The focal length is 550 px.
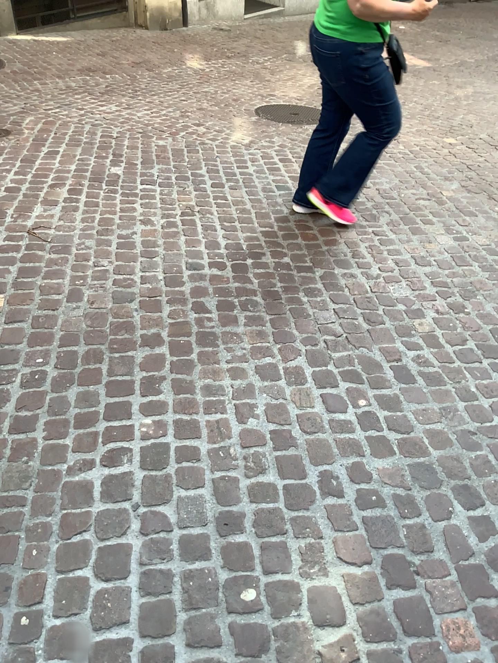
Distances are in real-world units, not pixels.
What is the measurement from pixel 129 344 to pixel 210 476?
0.68 meters

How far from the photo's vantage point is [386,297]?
8.34 ft

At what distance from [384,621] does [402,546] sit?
23 cm

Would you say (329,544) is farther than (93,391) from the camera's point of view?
No

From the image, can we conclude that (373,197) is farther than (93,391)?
Yes

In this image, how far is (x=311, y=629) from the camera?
1356mm

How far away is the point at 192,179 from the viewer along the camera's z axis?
344 centimetres

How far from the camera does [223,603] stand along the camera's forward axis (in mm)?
1397

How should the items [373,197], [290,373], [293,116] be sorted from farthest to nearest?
[293,116] > [373,197] > [290,373]

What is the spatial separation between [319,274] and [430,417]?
95 centimetres

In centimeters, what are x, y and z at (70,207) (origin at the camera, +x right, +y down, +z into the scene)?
(-97, -66, 296)

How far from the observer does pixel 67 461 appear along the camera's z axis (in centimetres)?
171

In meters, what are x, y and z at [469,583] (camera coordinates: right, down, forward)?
(0.59, 0.68, 1.49)

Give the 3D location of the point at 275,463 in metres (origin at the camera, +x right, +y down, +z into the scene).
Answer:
(0.08, 0.43, 1.75)

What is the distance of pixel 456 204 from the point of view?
3.48 meters

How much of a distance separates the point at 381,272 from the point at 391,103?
81cm

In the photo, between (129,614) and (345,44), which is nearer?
(129,614)

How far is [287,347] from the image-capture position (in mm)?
2207

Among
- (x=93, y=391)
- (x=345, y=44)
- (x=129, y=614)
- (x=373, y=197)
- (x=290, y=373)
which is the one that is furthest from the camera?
(x=373, y=197)

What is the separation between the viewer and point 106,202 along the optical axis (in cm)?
305

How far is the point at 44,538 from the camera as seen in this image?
1511mm

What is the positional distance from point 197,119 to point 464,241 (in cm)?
252

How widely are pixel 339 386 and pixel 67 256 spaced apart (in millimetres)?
1404
